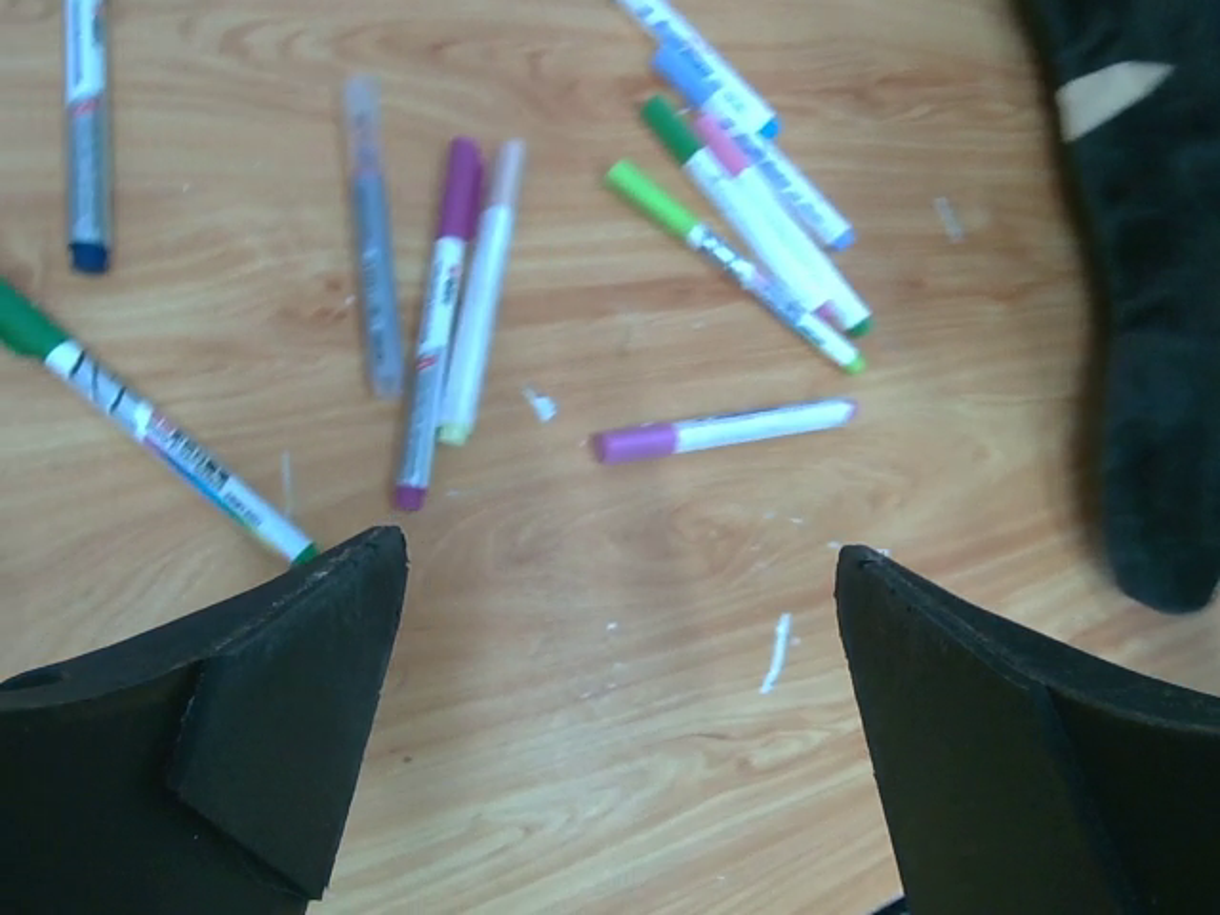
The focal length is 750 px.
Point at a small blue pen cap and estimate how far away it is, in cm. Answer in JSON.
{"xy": [671, 61], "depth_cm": 32.9}
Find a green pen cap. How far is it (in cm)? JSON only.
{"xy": [27, 332], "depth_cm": 21.6}
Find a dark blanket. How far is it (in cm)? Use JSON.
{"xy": [1129, 65], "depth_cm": 38.5}
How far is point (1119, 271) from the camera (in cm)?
39.4
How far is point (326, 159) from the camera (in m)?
0.269
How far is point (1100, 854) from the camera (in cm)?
6.7
